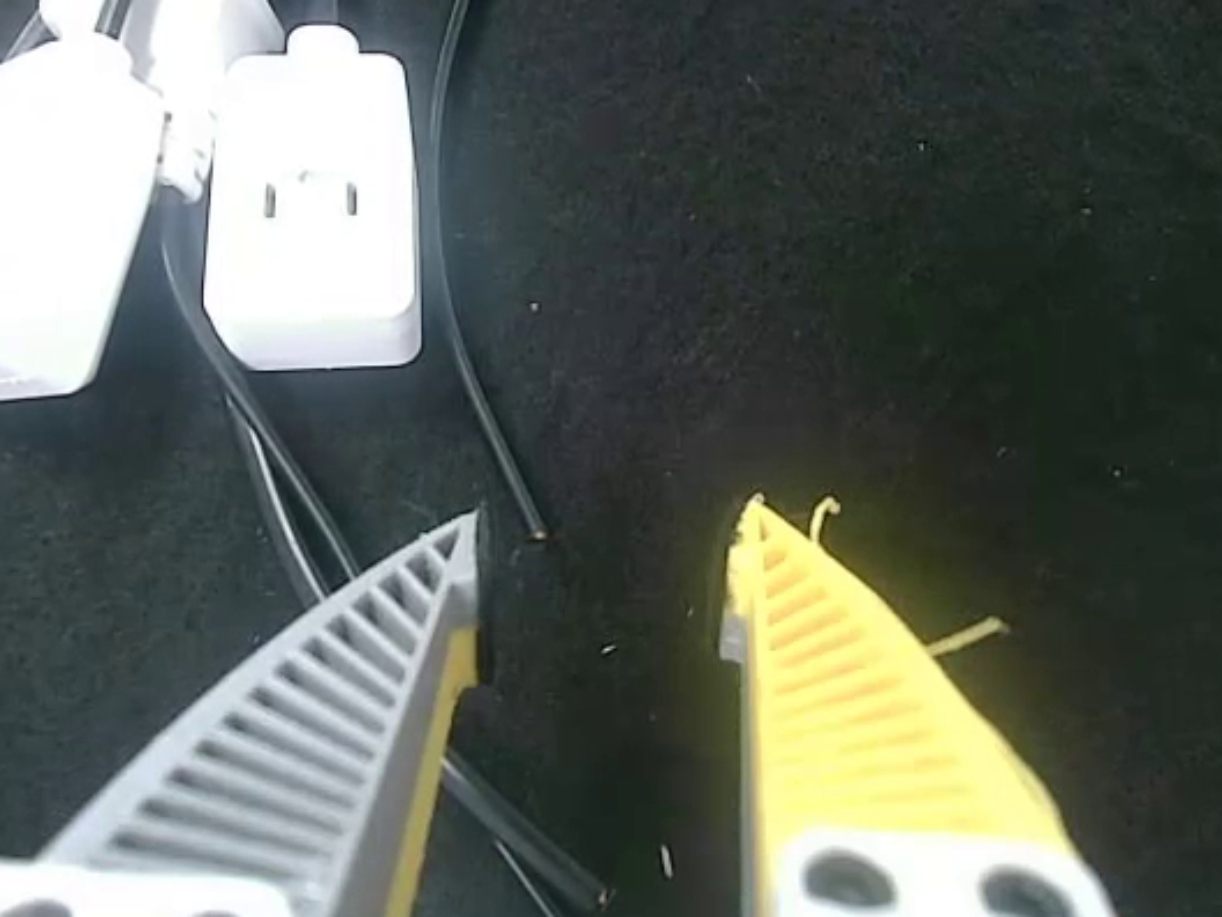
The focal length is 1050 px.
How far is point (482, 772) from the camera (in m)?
0.154
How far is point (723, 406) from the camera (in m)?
0.179
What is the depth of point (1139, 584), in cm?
17.2
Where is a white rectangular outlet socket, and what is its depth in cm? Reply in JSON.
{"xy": [315, 200], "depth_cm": 16.0}
